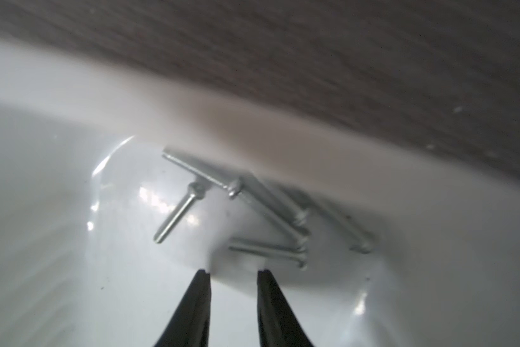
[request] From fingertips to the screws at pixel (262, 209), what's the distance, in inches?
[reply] 1.3 inches
